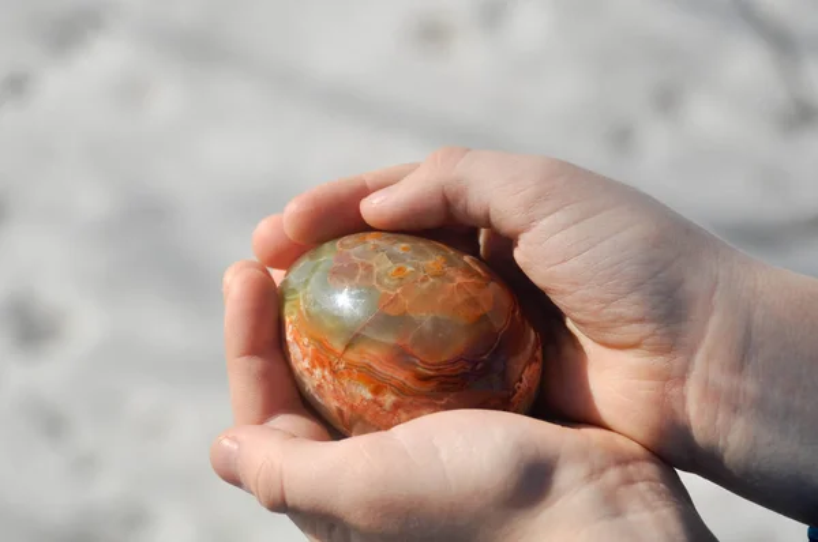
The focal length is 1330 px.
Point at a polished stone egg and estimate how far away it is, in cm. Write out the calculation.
Pixel: (402, 332)
Endpoints: (282, 311), (541, 357)
Apparent span = sqrt((541 - 282)^2 + (357 - 311)^2) = 263 px
Real span ≈ 6.6 cm
Distance = focal length * real span / apparent span = 1330 * 6.6 / 263 = 33.4 cm
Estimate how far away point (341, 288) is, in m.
0.339
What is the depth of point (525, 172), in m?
0.346
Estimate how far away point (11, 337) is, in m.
0.424
